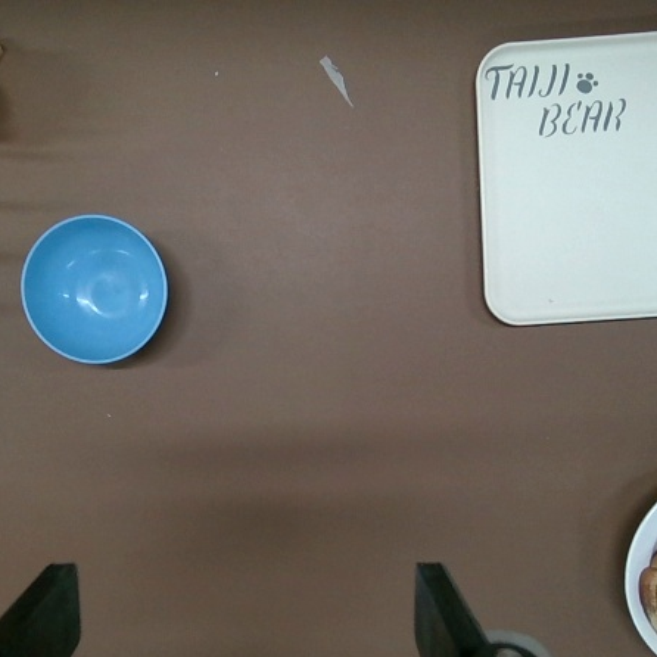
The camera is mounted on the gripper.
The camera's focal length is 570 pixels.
Q1. depth from camera for the blue bowl
A1. It's roughly 55.9 centimetres from the lens.

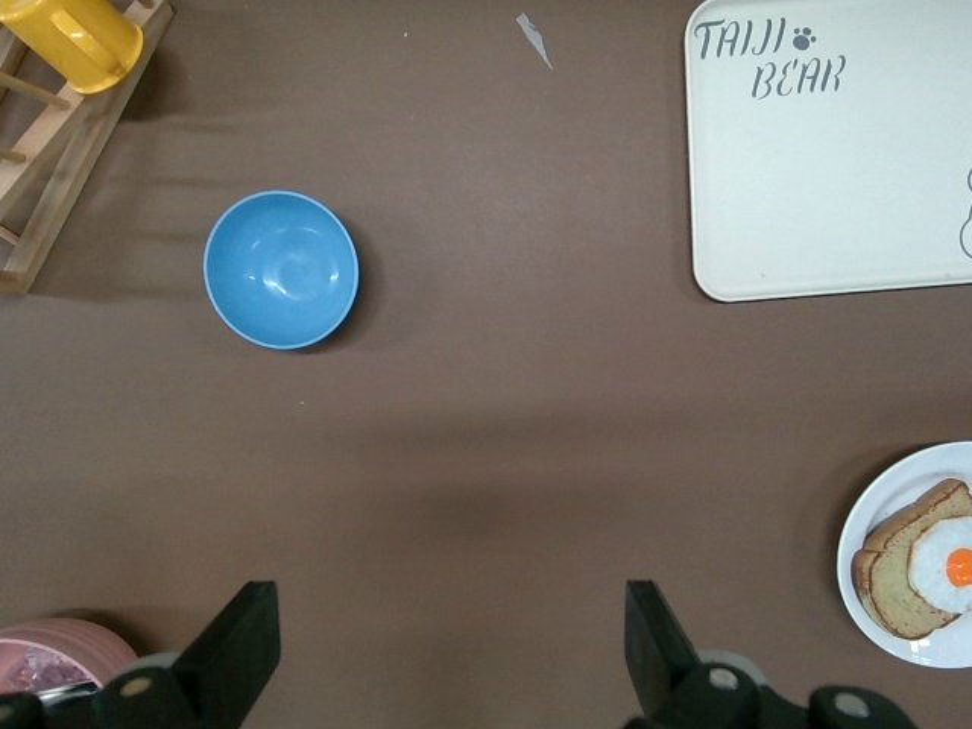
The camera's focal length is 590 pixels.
Q2. depth from camera for the plate at pixel (946, 649)
A2. It's roughly 55.5 centimetres from the lens.

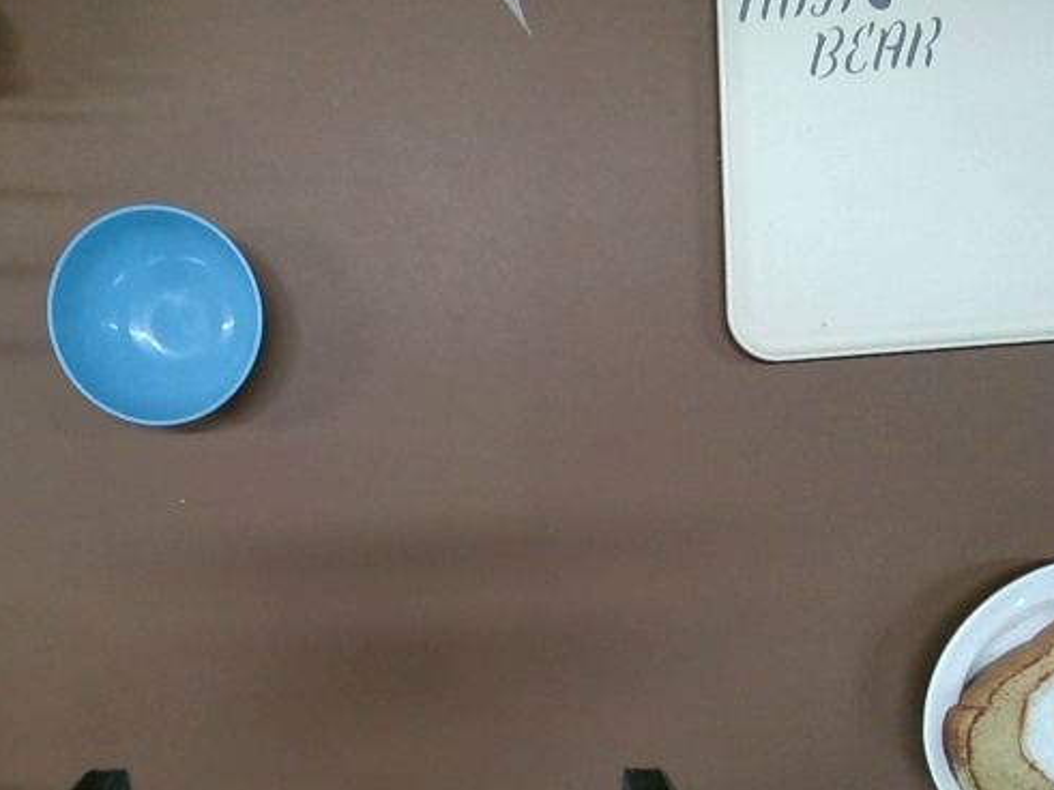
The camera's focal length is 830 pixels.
Q3. depth from camera for the tray at pixel (919, 93)
A3. It's roughly 53.2 centimetres from the lens.

